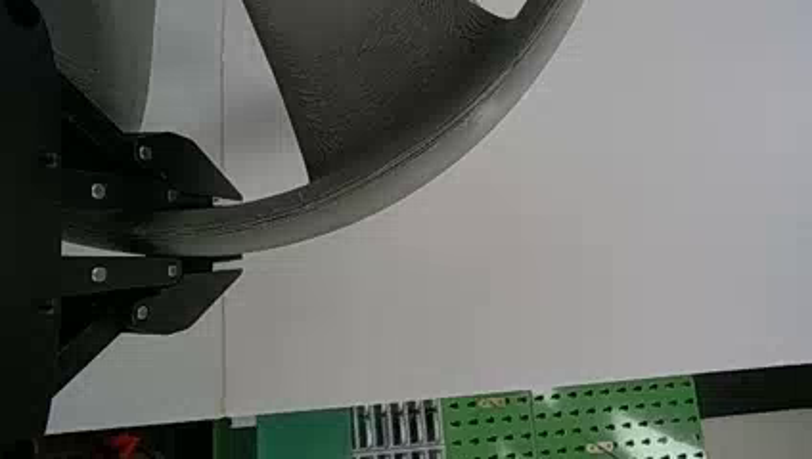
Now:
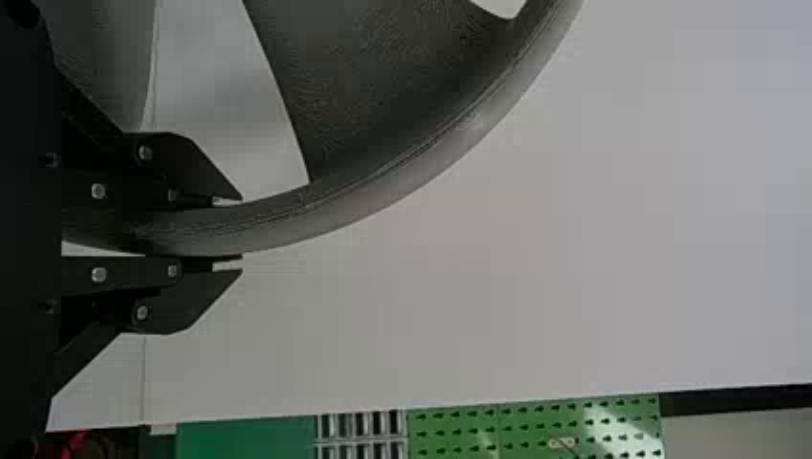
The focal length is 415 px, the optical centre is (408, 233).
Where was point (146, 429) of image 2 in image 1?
[227, 422]
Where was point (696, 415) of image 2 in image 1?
[736, 415]
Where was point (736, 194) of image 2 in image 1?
[786, 173]
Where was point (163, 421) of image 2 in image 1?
[240, 414]
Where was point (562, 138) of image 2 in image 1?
[610, 127]
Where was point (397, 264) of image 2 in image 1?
[459, 254]
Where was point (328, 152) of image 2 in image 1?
on the gripper
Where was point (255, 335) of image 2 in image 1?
[326, 327]
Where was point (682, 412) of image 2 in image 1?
[721, 412]
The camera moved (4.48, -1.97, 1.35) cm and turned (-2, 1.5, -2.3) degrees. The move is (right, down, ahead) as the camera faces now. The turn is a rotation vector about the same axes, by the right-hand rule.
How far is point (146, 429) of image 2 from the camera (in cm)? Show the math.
In image 1: (227, 422)
Lens distortion: small
Without the rotation = (227, 422) rotated by (2, -1.5, 2.3) degrees = (210, 399)
Shift in x = 210 - 146 = 64 px
Pixels from centre = 210 - 408 = -198 px
Depth = (focal length · move right - pixels from centre · move ahead) / shift = (415 · 4.48 - (-198) · 1.35) / 64 = (1859.2 - (-267.3)) / 64 = 2126.5 / 64 = 33.2 cm
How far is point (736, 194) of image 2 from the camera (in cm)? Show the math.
In image 1: (786, 173)
Lens distortion: small
Without the rotation = (786, 173) rotated by (2, -1.5, 2.3) degrees = (771, 174)
Shift in x = 771 - 736 = 35 px
Pixels from centre = 771 - 408 = 363 px
Depth = (focal length · move right - pixels from centre · move ahead) / shift = (415 · 4.48 - 363 · 1.35) / 35 = (1859.2 - 490.05) / 35 = 1369.15 / 35 = 39.1 cm
